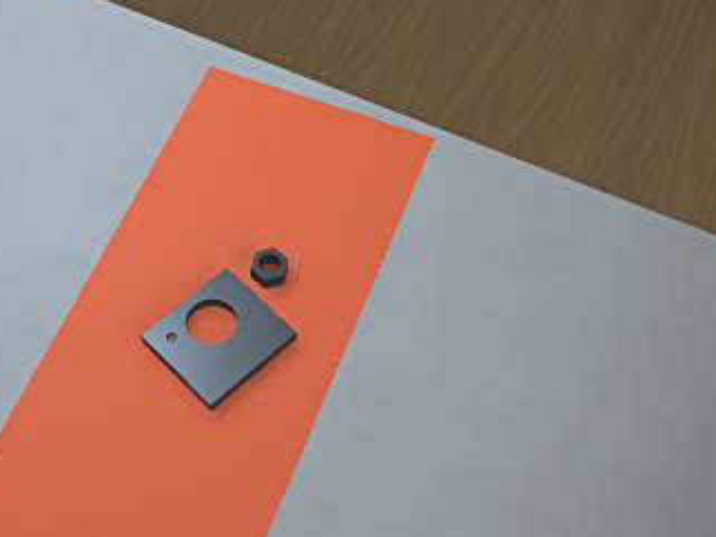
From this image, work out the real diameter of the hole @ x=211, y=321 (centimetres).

3.8 centimeters.

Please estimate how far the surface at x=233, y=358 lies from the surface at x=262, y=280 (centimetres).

6.7 centimeters.

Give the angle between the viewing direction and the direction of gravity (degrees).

31 deg.

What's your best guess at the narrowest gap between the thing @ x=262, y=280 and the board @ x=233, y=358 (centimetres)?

1.1 centimeters.

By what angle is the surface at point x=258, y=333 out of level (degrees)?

0 deg.

